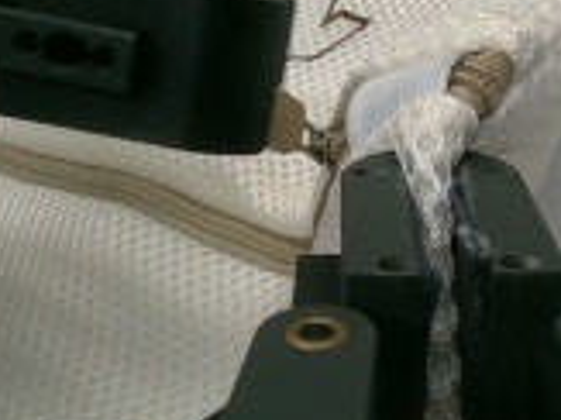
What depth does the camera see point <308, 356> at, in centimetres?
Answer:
6.8 cm
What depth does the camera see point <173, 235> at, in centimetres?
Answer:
19.6 cm
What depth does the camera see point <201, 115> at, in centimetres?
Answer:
10.8 cm
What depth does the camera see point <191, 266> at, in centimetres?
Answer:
18.8 cm
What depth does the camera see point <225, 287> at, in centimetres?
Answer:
18.0 cm
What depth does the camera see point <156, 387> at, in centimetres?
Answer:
17.5 cm
